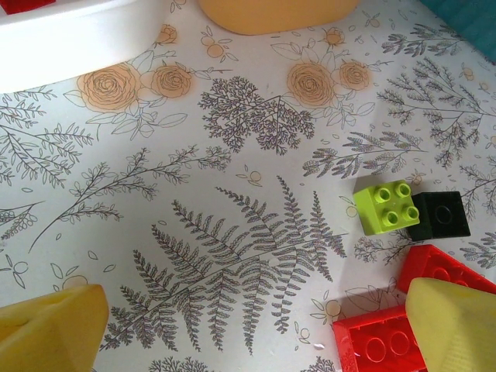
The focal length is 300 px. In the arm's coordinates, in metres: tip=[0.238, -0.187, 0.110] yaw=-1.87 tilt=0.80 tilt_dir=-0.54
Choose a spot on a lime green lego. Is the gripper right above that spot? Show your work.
Lime green lego: pixel (386, 208)
Going straight down, the gripper lands at: (219, 291)
Offset right in the image ≈ 0.108 m
Offset up in the image ≈ 0.051 m
Image right, in the arm's axes = (cos(yaw), sin(yaw)) = (cos(-1.87), sin(-1.87)) = (-0.295, -0.956)
Image up, in the arm's axes = (-sin(yaw), cos(yaw)) = (0.956, -0.295)
Move = offset right × image right + offset up × image up = 0.108 × (-0.295, -0.956) + 0.051 × (0.956, -0.295) = (0.017, -0.118) m
Target = tip + move = (0.238, -0.187) + (0.017, -0.118) = (0.255, -0.305) m
Distance to move = √(0.017² + (-0.118)²) = 0.119 m
Lined up (within 0.02 m)? 0.119 ≥ 0.02, so no
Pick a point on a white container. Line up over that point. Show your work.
White container: pixel (66, 39)
Going straight down, the gripper lands at: (219, 291)
Offset right in the image ≈ -0.089 m
Offset up in the image ≈ 0.126 m
Image right, in the arm's axes = (cos(yaw), sin(yaw)) = (cos(-1.87), sin(-1.87)) = (-0.295, -0.956)
Image up, in the arm's axes = (-sin(yaw), cos(yaw)) = (0.956, -0.295)
Move = offset right × image right + offset up × image up = -0.089 × (-0.295, -0.956) + 0.126 × (0.956, -0.295) = (0.147, 0.048) m
Target = tip + move = (0.238, -0.187) + (0.147, 0.048) = (0.385, -0.139) m
Distance to move = √(0.147² + 0.048²) = 0.155 m
Lined up before the move (within 0.02 m)? 0.155 ≥ 0.02, so no
